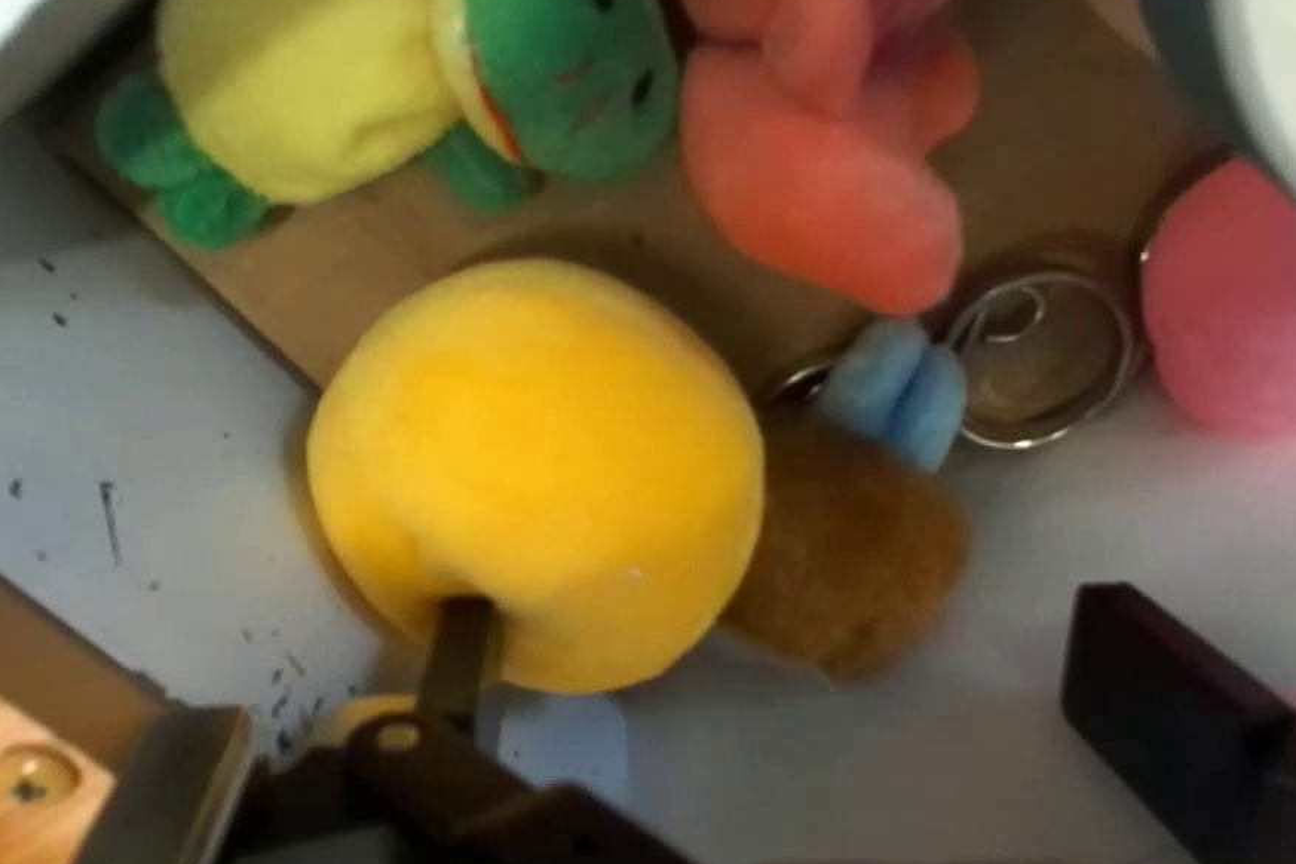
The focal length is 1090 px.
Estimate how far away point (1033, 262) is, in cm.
18.4
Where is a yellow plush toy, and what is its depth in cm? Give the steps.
Position in the image: (533, 441)
Edge pixels: (479, 594), (631, 290)
Apparent size = sqrt((631 - 479)^2 + (594 - 290)^2) = 340 px
Real size ≈ 4.6 cm
Distance = focal length * real size / apparent size = 1090 * 4.6 / 340 = 14.7 cm
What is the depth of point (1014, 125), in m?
0.171
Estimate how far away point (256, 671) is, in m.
0.138
